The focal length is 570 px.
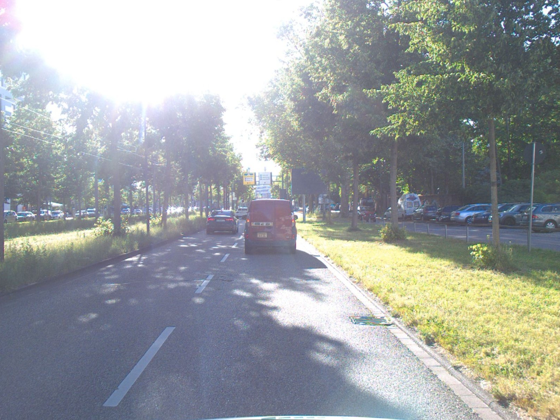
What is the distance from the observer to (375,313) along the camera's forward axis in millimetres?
8555

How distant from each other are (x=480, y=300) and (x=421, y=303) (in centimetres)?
93

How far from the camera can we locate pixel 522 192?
172 feet

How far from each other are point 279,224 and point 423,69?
22.2 feet

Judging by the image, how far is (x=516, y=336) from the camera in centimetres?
615

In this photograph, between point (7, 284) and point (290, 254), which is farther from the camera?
point (290, 254)

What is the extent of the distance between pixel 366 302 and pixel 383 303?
0.29 metres

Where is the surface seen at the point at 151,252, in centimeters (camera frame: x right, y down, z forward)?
(-444, 141, 1948)

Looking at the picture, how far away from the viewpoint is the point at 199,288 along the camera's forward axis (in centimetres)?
1092

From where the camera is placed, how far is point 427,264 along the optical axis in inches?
521

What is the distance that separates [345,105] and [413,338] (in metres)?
14.9

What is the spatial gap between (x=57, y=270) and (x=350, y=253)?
8.11 m

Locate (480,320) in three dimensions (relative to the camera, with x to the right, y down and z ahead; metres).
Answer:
(2.52, 1.32, 7.12)

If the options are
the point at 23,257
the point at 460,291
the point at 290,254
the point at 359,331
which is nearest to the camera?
the point at 359,331

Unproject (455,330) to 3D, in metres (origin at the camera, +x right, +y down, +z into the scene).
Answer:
(2.04, 1.34, 6.59)

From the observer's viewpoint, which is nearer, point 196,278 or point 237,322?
point 237,322

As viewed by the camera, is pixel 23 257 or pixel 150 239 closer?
pixel 23 257

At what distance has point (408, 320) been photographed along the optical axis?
7538mm

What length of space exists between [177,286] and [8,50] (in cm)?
518

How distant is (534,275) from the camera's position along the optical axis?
1089cm

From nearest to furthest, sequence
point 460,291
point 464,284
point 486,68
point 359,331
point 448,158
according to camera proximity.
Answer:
1. point 359,331
2. point 460,291
3. point 464,284
4. point 486,68
5. point 448,158

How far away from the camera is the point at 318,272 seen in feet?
44.4

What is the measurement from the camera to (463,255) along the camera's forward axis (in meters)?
14.9
